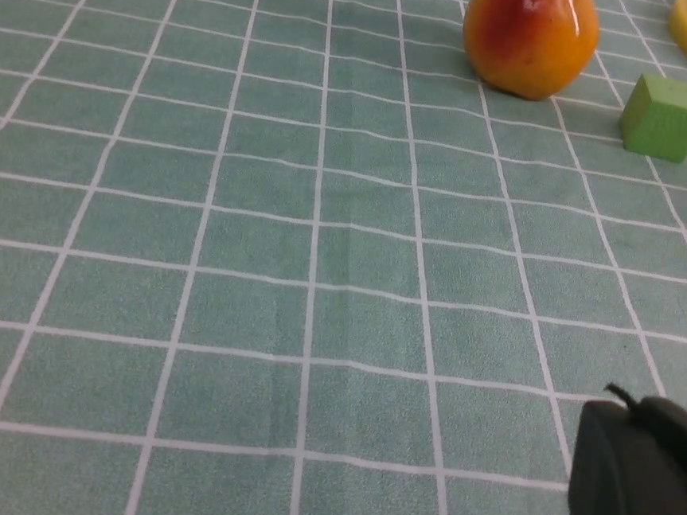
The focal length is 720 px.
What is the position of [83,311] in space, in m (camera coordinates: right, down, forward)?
(-0.095, 0.020, 0.263)

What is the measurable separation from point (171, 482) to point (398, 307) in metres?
0.117

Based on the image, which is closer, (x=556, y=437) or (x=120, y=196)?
(x=556, y=437)

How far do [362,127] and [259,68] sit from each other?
7.3 centimetres

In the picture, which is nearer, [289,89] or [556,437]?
[556,437]

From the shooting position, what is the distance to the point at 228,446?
23.4 cm

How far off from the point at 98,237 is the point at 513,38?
0.847 ft

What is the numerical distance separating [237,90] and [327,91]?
0.051 metres

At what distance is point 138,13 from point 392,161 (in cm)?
18.3

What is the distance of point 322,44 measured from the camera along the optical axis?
0.446 metres

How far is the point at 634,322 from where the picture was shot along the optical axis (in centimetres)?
31.7

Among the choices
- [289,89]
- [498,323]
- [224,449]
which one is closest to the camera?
[224,449]

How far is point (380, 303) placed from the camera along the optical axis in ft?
0.967

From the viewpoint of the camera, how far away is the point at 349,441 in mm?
244

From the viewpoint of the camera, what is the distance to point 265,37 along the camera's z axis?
43.8cm

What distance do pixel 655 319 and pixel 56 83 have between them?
1.005 feet

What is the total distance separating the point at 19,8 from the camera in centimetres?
40.6

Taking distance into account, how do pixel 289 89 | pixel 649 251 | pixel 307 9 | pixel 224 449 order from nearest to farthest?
pixel 224 449 < pixel 649 251 < pixel 289 89 < pixel 307 9

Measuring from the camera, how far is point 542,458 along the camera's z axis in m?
0.255

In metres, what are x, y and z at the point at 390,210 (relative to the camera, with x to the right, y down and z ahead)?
(0.022, -0.022, 0.341)

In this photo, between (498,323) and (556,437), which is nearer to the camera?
(556,437)

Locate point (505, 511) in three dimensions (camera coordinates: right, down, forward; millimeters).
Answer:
(54, 84, 236)

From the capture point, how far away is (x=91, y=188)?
0.311 meters
